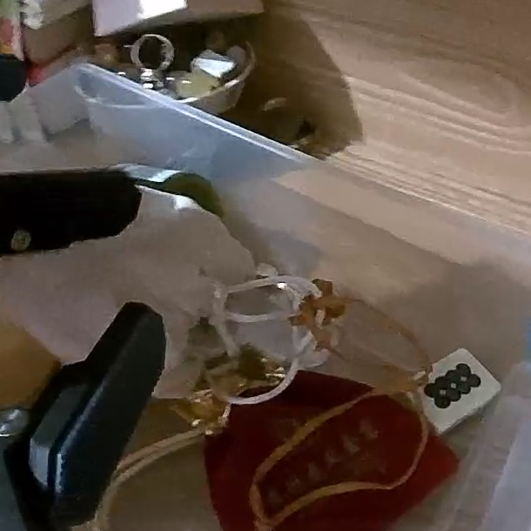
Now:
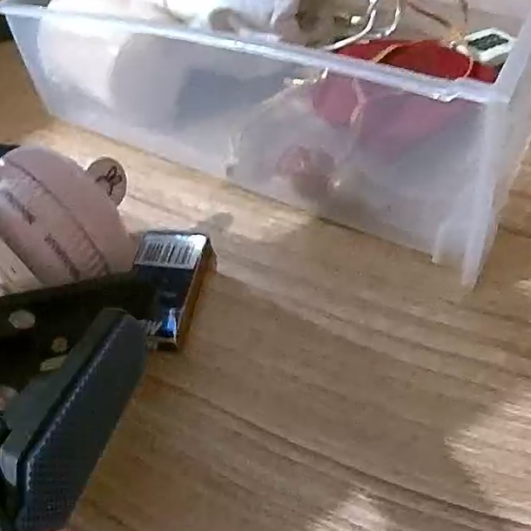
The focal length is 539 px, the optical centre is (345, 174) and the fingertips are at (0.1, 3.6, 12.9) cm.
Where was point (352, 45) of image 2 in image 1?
[262, 403]
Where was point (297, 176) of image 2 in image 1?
out of view
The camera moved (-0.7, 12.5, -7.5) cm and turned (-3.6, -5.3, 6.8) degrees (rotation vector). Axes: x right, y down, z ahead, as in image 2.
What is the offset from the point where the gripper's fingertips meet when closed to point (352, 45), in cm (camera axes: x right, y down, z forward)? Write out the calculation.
Same point in image 1: (262, 403)
Lens distortion: significant, but it mostly cancels in the depth
Corrected for the turn = (262, 403) rotated by (3.6, 5.3, -6.8) degrees = (339, 367)
Parallax in y = 367 - 45 = 322 px
Pixels from centre = 367 - 174 = 193 px
Depth = (focal length * move down - pixels from centre * move ahead) / parallax = (539 * 12.5 - 193 * (-7.5)) / 322 = (6737.5 - (-1447.5)) / 322 = 8185 / 322 = 25.4 cm
Right of the camera = (x - centre x) * depth / focal length = (352 - 345) * 25.4 / 539 = 0.3 cm
Down from the camera = (y - centre y) * depth / focal length = (45 - 174) * 25.4 / 539 = -6.1 cm
From the fingertips = (right, down, depth) - fingertips = (0.3, -6.1, 25.4) - (0.1, 3.6, 12.9) = (0.2, -9.7, 12.5) cm
Between the fingers? no
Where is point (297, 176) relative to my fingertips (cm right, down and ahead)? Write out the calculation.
Same point in image 1: out of view, so can't triangulate
Depth by eye: about 19.4 cm
Right of the camera = (x - centre x) * depth / focal length = (297 - 345) * 19.4 / 539 = -1.7 cm
Down from the camera = (y - centre y) * depth / focal length = (176 - 174) * 19.4 / 539 = 0.1 cm
From the fingertips = (right, down, depth) - fingertips = (-1.7, 0.1, 19.4) - (0.1, 3.6, 12.9) = (-1.8, -3.5, 6.5) cm
Between the fingers? no
